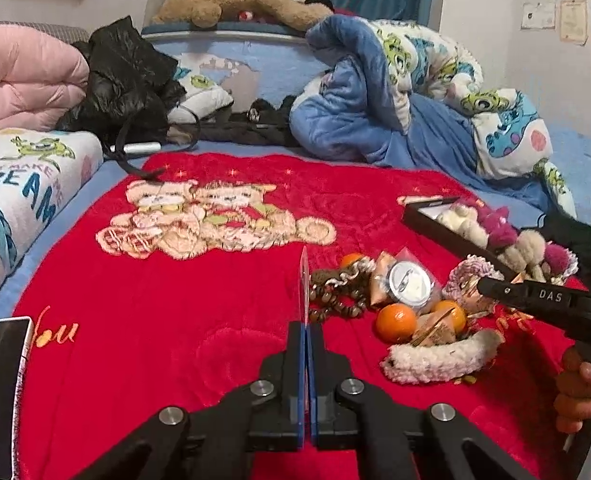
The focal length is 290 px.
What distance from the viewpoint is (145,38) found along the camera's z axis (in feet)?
3.299

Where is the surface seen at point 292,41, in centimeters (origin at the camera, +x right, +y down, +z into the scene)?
(-1.9, -90.7, 111.5)

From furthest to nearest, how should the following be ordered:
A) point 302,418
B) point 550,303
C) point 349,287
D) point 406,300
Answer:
point 349,287 → point 406,300 → point 550,303 → point 302,418

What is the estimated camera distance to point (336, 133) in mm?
871

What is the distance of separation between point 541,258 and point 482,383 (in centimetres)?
27.0

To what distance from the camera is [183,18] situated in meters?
0.987

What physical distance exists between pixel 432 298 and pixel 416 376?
0.345 ft

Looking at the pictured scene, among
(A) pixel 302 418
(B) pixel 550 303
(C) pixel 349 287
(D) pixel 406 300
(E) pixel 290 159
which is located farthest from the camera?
(E) pixel 290 159

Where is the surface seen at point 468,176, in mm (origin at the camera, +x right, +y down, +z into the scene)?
(639, -242, 933)

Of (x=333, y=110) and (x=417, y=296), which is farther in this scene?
(x=333, y=110)

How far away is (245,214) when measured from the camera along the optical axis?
0.458 metres

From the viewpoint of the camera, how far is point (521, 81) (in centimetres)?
101.9

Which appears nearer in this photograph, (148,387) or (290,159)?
(148,387)

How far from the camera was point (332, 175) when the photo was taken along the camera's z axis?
704 millimetres

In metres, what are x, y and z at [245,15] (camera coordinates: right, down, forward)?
(-0.239, -1.049, 1.053)

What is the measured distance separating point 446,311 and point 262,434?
22.3 centimetres

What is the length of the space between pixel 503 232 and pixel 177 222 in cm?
48.4

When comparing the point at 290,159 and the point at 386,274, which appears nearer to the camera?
the point at 386,274

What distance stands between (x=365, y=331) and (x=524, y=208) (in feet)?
3.050

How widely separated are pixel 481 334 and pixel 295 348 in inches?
8.81

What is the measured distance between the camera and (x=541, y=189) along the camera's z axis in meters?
0.863

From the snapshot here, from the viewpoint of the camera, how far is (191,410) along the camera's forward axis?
0.164m

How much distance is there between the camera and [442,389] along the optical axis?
0.665 ft
